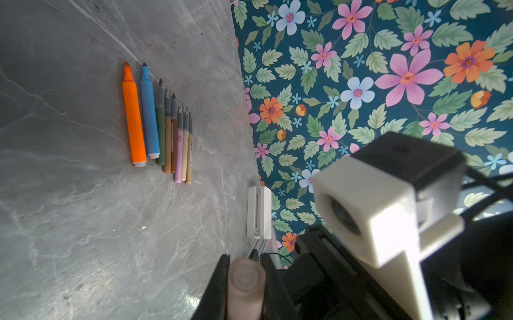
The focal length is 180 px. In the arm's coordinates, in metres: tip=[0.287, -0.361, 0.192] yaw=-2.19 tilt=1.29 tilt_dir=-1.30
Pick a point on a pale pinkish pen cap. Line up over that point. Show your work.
Pale pinkish pen cap: at (246, 288)
Where the gripper would land: (244, 265)
Gap right in the image ≈ -0.023 m
Gap up in the image ≈ -0.004 m
Image right, in the arm's axes = (cos(yaw), sin(yaw)) = (cos(-2.19), sin(-2.19)) = (-0.580, -0.814)
Image up, in the arm's axes = (-sin(yaw), cos(yaw)) = (0.814, -0.580)
Move = gap right × image right + gap up × image up = -0.023 × (-0.580, -0.814) + (-0.004) × (0.814, -0.580) = (0.010, 0.021) m
New position = tip + move = (0.287, -0.361) + (0.010, 0.021) = (0.297, -0.340) m
Distance to move = √(0.010² + 0.021²) = 0.023 m
Lined up before the move (within 0.02 m)? 0.023 ≥ 0.02, so no
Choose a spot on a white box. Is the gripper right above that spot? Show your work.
White box: at (258, 212)
Where the gripper would land: (244, 265)
Gap right in the image ≈ 0.412 m
Gap up in the image ≈ 0.078 m
Image right, in the arm's axes = (cos(yaw), sin(yaw)) = (cos(-2.19), sin(-2.19)) = (-0.580, -0.814)
Image up, in the arm's axes = (-sin(yaw), cos(yaw)) = (0.814, -0.580)
Move = gap right × image right + gap up × image up = 0.412 × (-0.580, -0.814) + 0.078 × (0.814, -0.580) = (-0.175, -0.381) m
New position = tip + move = (0.287, -0.361) + (-0.175, -0.381) = (0.112, -0.742) m
Distance to move = √((-0.175)² + (-0.381)²) = 0.419 m
Lined up (within 0.02 m)? 0.419 ≥ 0.02, so no
